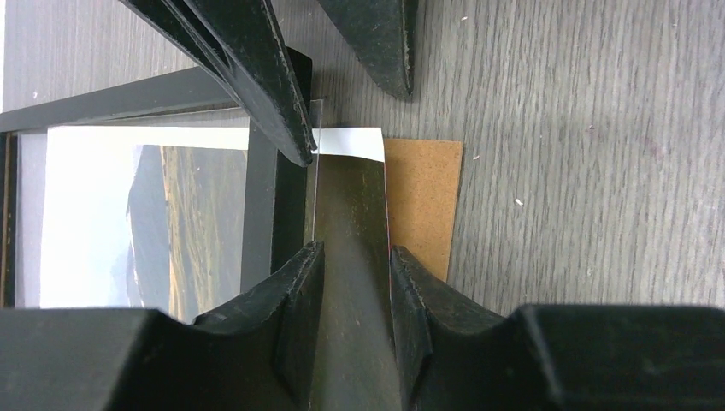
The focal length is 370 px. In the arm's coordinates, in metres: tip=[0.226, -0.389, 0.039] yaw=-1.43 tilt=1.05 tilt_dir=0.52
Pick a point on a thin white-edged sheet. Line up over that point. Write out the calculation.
Thin white-edged sheet: pixel (356, 141)
Going straight down, the gripper lands at: (376, 250)
Offset right in the picture ≈ -0.009 m
Offset up in the picture ≈ 0.049 m
Picture right, in the arm's axes = (cos(yaw), sin(yaw)) = (cos(-1.43), sin(-1.43)) = (0.140, -0.990)
Picture up, in the arm's axes = (-sin(yaw), cos(yaw)) = (0.990, 0.140)
Move = offset right × picture right + offset up × picture up = -0.009 × (0.140, -0.990) + 0.049 × (0.990, 0.140) = (0.047, 0.016) m
New position = tip + move = (0.226, -0.389) + (0.047, 0.016) = (0.273, -0.373) m
Length of the move = √(0.047² + 0.016²) = 0.050 m
Already lined up (within 0.02 m)? 0.050 ≥ 0.02, so no
